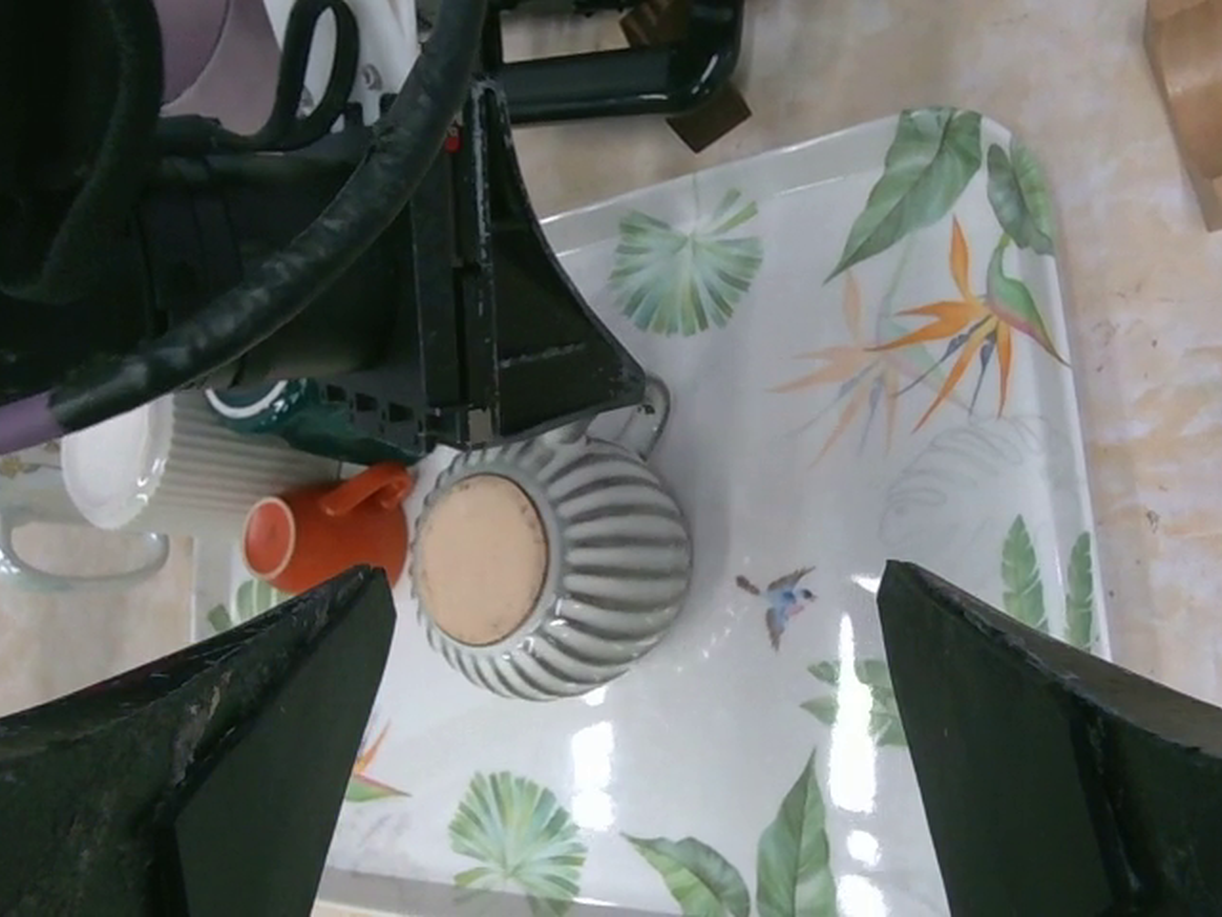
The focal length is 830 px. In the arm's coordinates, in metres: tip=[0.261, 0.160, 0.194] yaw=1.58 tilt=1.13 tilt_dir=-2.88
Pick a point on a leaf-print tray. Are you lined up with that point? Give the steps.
Leaf-print tray: at (820, 281)
Going straight down, the gripper lands at: (866, 606)
Offset right in the image ~ -0.010 m
Offset up in the image ~ 0.125 m
Image right, in the arm's axes = (cos(yaw), sin(yaw)) = (cos(1.58), sin(1.58)) = (-0.009, 1.000)
Image up, in the arm's axes = (-sin(yaw), cos(yaw)) = (-1.000, -0.009)
Move = offset right * image right + offset up * image up = -0.010 * (-0.009, 1.000) + 0.125 * (-1.000, -0.009) = (-0.125, -0.011) m
New position = tip + move = (0.261, 0.160) + (-0.125, -0.011) = (0.136, 0.149) m
Length of the move = sqrt((-0.125)**2 + (-0.011)**2) = 0.125 m
Lined up (within 0.02 m)? 0.125 >= 0.02, so no
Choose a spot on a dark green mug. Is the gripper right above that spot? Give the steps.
Dark green mug: at (287, 409)
Going straight down, the gripper lands at: (866, 606)
Offset right in the image ~ -0.210 m
Offset up in the image ~ 0.078 m
Image right, in the arm's axes = (cos(yaw), sin(yaw)) = (cos(1.58), sin(1.58)) = (-0.009, 1.000)
Image up, in the arm's axes = (-sin(yaw), cos(yaw)) = (-1.000, -0.009)
Move = offset right * image right + offset up * image up = -0.210 * (-0.009, 1.000) + 0.078 * (-1.000, -0.009) = (-0.076, -0.211) m
New position = tip + move = (0.261, 0.160) + (-0.076, -0.211) = (0.185, -0.051) m
Length of the move = sqrt((-0.076)**2 + (-0.211)**2) = 0.224 m
Lined up (within 0.02 m)? 0.224 >= 0.02, so no
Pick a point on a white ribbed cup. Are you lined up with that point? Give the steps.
White ribbed cup: at (168, 476)
Going straight down, the gripper lands at: (866, 606)
Offset right in the image ~ -0.278 m
Offset up in the image ~ 0.056 m
Image right, in the arm's axes = (cos(yaw), sin(yaw)) = (cos(1.58), sin(1.58)) = (-0.009, 1.000)
Image up, in the arm's axes = (-sin(yaw), cos(yaw)) = (-1.000, -0.009)
Move = offset right * image right + offset up * image up = -0.278 * (-0.009, 1.000) + 0.056 * (-1.000, -0.009) = (-0.053, -0.279) m
New position = tip + move = (0.261, 0.160) + (-0.053, -0.279) = (0.208, -0.119) m
Length of the move = sqrt((-0.053)**2 + (-0.279)**2) = 0.284 m
Lined up (within 0.02 m)? 0.284 >= 0.02, so no
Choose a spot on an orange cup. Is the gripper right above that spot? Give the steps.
Orange cup: at (331, 526)
Going straight down, the gripper lands at: (866, 606)
Offset right in the image ~ -0.229 m
Offset up in the image ~ 0.036 m
Image right, in the arm's axes = (cos(yaw), sin(yaw)) = (cos(1.58), sin(1.58)) = (-0.009, 1.000)
Image up, in the arm's axes = (-sin(yaw), cos(yaw)) = (-1.000, -0.009)
Move = offset right * image right + offset up * image up = -0.229 * (-0.009, 1.000) + 0.036 * (-1.000, -0.009) = (-0.034, -0.229) m
New position = tip + move = (0.261, 0.160) + (-0.034, -0.229) = (0.227, -0.069) m
Length of the move = sqrt((-0.034)**2 + (-0.229)**2) = 0.232 m
Lined up (within 0.02 m)? 0.232 >= 0.02, so no
